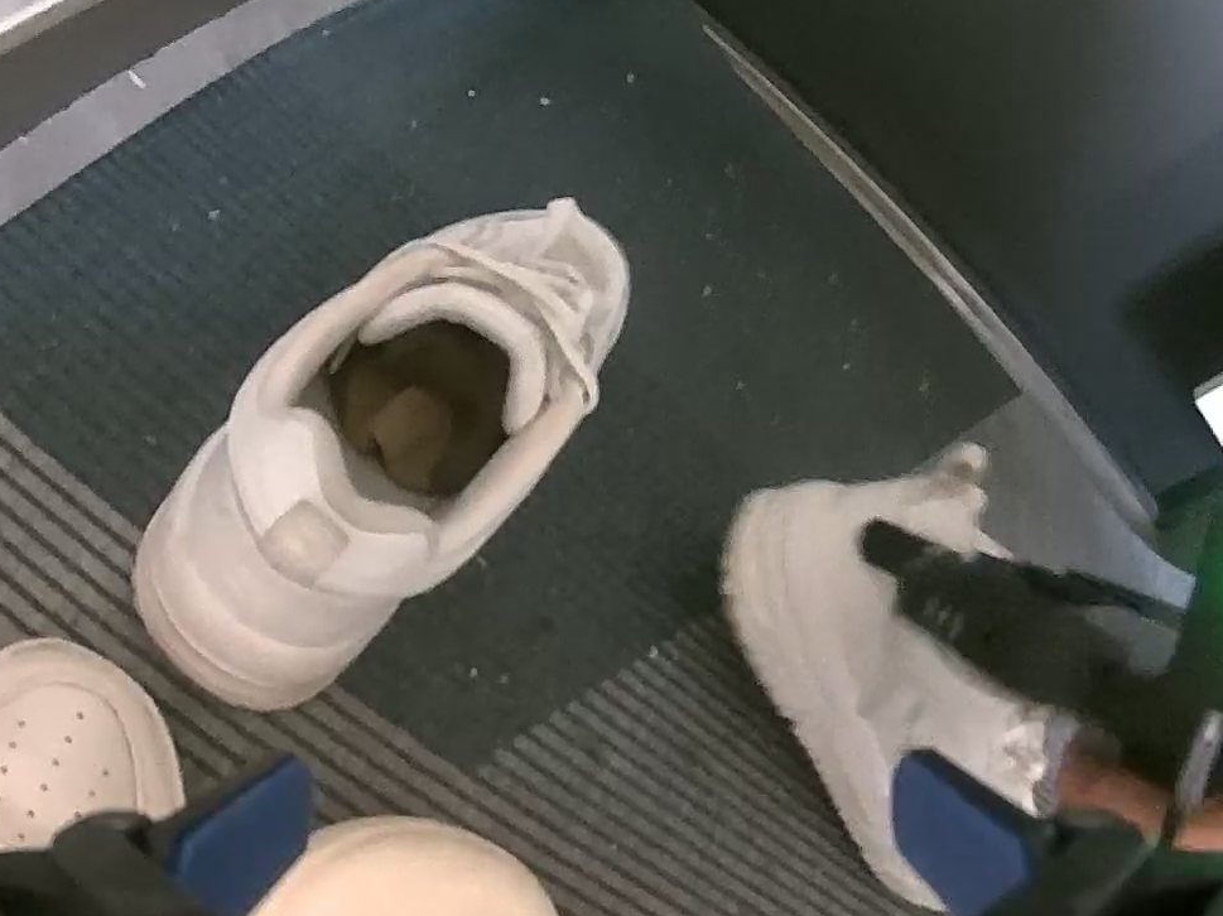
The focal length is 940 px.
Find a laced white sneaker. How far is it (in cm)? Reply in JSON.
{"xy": [285, 545], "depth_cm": 24.2}
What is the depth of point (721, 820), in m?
0.430
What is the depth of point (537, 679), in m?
0.400
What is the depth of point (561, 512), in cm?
44.5
